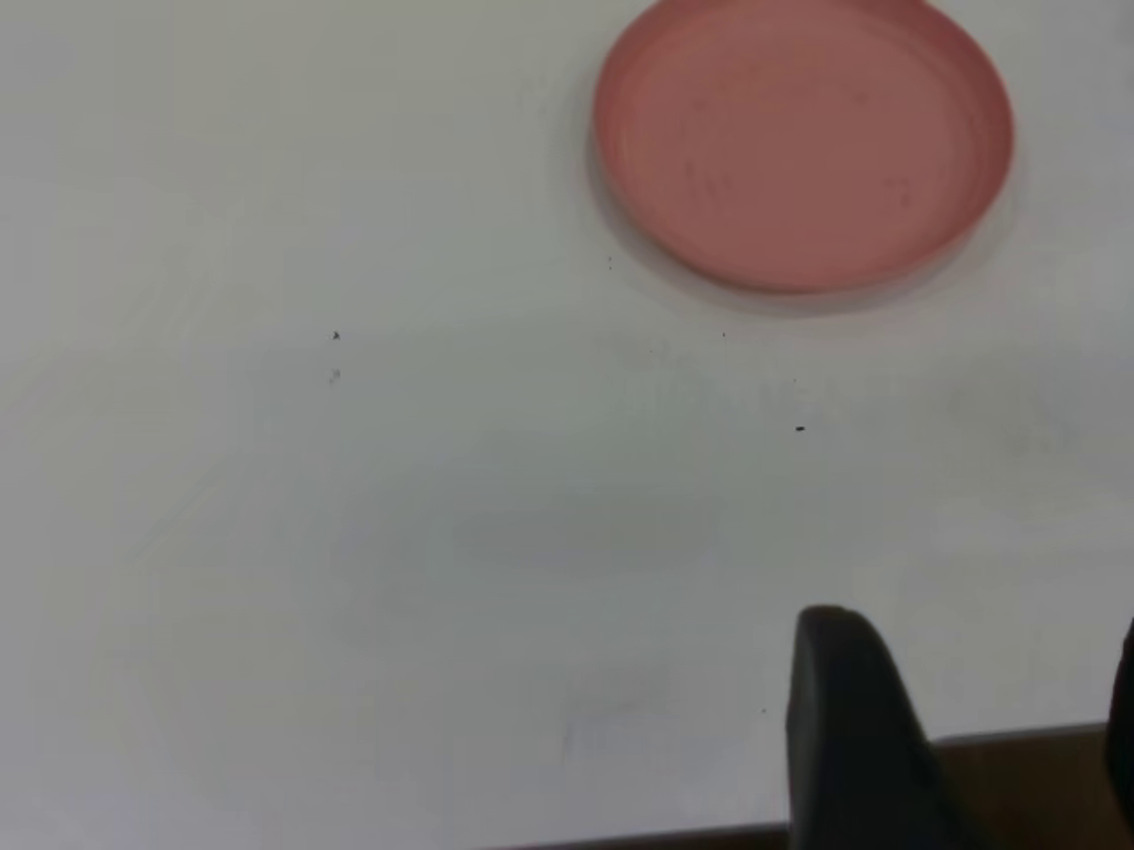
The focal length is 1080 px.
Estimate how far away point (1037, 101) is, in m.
0.548
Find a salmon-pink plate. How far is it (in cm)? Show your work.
Location: (801, 144)
Edge pixels: (596, 146), (1014, 146)
Size in pixels = 1014 - 596 = 418 px
Physical size ~ 19.8 cm
Depth = focal length * physical size / size in pixels = 1080 * 19.8 / 418 = 51.2 cm
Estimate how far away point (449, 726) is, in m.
0.420
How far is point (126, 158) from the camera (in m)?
0.544
